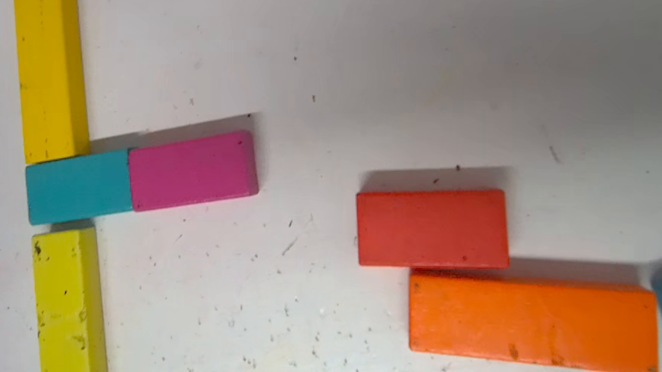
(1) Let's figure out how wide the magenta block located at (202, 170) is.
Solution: About 2.7 centimetres.
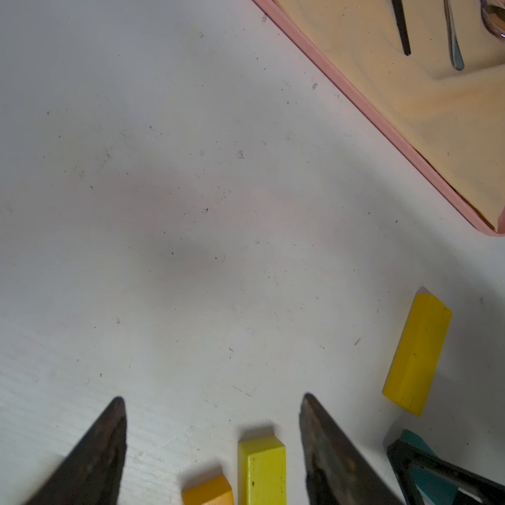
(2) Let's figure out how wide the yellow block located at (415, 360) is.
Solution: About 3.4 centimetres.
